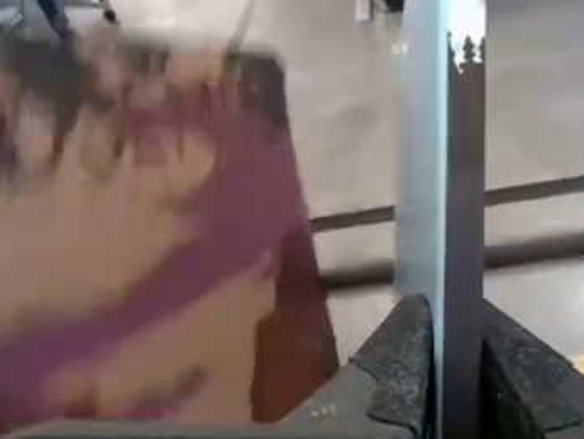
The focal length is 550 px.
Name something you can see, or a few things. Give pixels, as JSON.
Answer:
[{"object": "thin pale-blue book", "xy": [439, 121]}]

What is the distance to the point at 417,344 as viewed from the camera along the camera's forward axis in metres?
0.078

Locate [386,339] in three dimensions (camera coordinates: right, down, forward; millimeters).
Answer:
(14, 18, 81)

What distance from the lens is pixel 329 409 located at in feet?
0.207

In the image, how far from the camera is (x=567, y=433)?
2.03 inches

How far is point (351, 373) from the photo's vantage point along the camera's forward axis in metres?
0.071

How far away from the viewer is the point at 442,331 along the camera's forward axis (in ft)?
0.244

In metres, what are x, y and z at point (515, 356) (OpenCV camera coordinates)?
(0.031, 0.019, 0.071)

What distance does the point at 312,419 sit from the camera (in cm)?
6.1

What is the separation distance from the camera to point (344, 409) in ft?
0.206

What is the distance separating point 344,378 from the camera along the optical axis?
7.1cm
